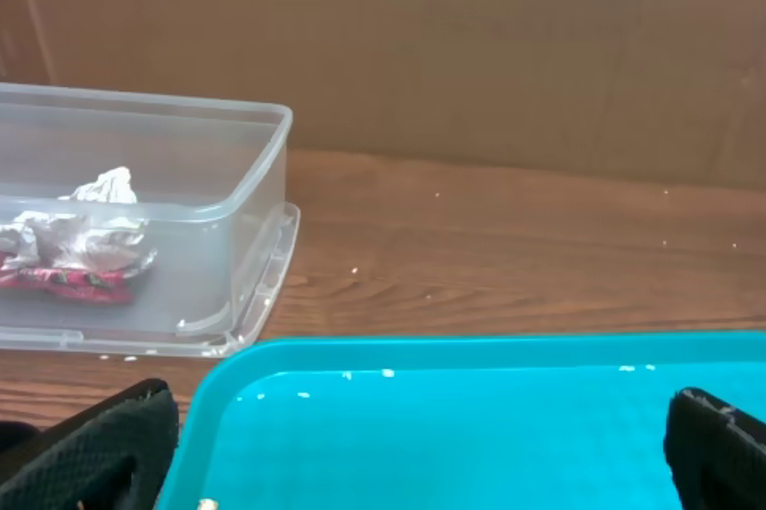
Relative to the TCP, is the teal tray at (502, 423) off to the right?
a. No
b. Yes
b. Yes
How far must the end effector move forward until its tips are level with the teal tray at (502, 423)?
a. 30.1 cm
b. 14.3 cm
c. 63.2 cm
b. 14.3 cm
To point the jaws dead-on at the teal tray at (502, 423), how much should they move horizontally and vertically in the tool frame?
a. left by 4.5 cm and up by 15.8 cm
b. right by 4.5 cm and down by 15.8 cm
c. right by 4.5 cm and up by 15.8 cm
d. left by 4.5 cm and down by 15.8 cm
b. right by 4.5 cm and down by 15.8 cm
